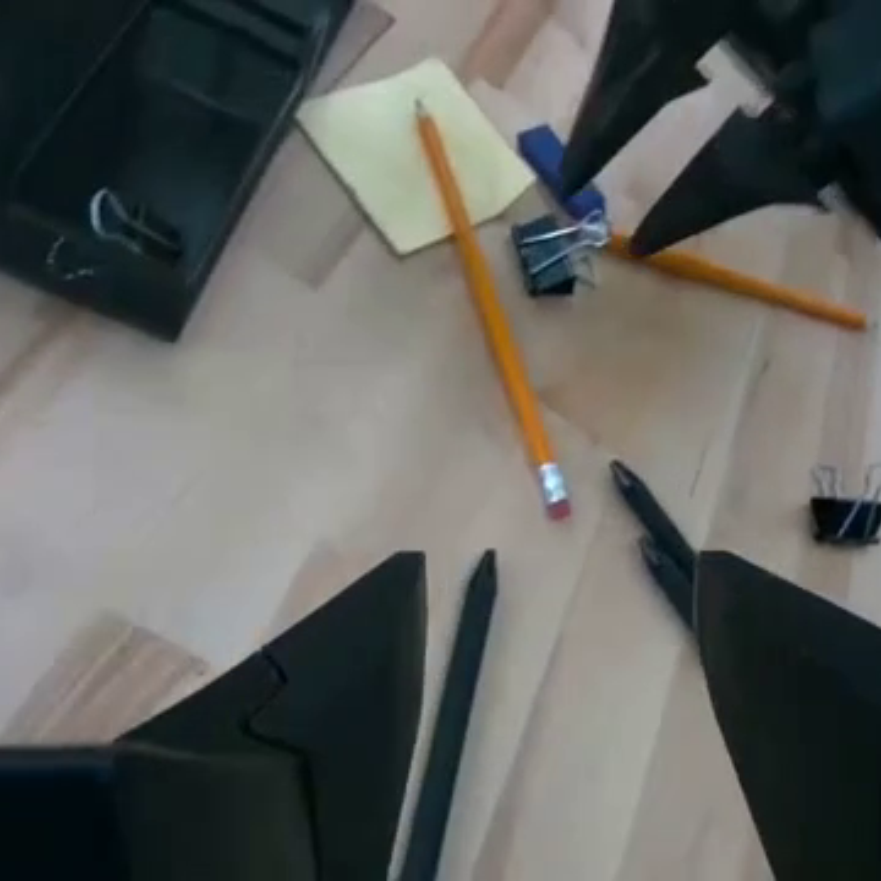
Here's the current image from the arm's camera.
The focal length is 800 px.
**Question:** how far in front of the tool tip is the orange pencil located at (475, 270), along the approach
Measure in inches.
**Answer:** 8.7 inches

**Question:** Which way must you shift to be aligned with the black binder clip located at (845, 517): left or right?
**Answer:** Right

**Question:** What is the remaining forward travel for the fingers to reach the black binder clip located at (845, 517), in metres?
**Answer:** 0.215 metres

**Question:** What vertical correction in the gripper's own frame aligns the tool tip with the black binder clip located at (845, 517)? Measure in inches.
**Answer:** 3.5 inches down

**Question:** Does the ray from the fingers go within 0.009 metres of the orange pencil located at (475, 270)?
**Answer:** No

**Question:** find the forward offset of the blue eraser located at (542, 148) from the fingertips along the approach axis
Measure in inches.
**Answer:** 11.2 inches

